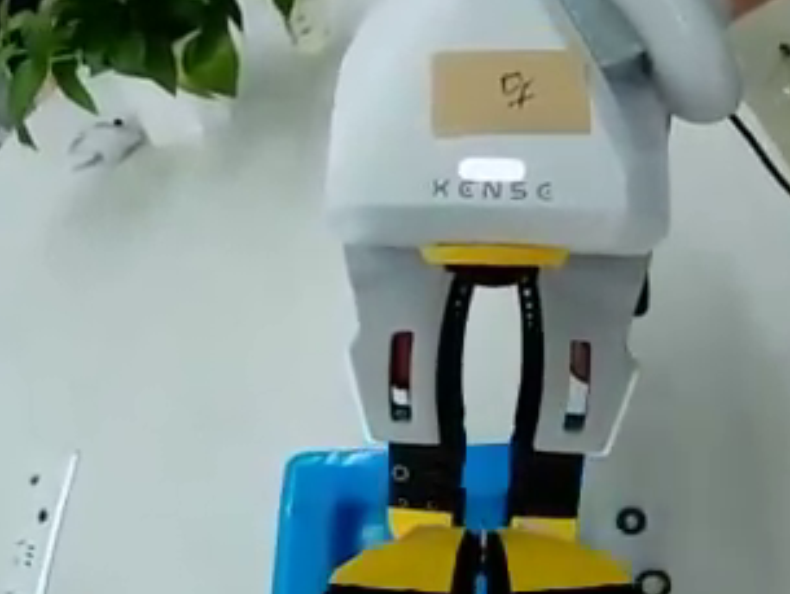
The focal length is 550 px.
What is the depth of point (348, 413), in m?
0.314
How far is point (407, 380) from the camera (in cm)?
15.3
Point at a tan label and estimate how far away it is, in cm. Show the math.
Pixel: (485, 92)
Endpoints: (433, 94), (585, 91)
Size in pixels = √((585 - 433)² + (94 - 91)²) = 152 px
True size ≈ 2.5 cm
Depth = focal length · true size / size in pixels = 550 · 2.5 / 152 = 9.0 cm
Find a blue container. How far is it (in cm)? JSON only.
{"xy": [330, 488], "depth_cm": 25.5}
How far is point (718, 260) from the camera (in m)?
0.362
